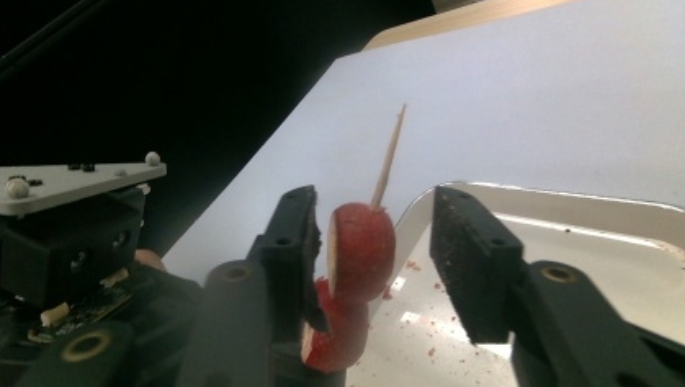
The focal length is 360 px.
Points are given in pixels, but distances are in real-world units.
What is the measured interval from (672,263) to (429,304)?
0.354 ft

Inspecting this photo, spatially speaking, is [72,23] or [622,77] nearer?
[622,77]

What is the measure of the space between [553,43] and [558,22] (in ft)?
0.105

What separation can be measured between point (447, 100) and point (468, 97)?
0.072ft

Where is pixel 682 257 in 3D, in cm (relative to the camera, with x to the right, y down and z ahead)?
(14.1, 2.6, 14.6)

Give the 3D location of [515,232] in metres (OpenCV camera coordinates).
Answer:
(0.096, 0.022, 0.196)

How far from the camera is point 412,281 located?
21.4 centimetres

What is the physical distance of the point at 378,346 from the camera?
0.199 metres

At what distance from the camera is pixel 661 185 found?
171 millimetres

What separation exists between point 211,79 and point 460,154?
0.892 m

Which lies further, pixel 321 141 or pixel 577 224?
pixel 321 141

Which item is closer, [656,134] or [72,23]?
[656,134]

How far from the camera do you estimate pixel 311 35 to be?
1111mm

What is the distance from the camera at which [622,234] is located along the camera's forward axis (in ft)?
0.538

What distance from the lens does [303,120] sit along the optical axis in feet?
1.625

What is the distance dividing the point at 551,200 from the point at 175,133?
3.146 feet

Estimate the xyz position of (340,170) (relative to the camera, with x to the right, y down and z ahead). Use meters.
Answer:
(-0.002, -0.023, 0.350)

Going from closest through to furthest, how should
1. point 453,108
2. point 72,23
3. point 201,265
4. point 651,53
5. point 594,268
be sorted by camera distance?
point 594,268, point 651,53, point 453,108, point 201,265, point 72,23

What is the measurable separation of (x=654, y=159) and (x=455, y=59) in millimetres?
222

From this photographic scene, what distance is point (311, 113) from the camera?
19.46 inches

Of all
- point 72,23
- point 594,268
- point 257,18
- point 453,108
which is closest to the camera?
point 594,268

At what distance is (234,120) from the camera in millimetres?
1018

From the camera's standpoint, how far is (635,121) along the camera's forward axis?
0.202m
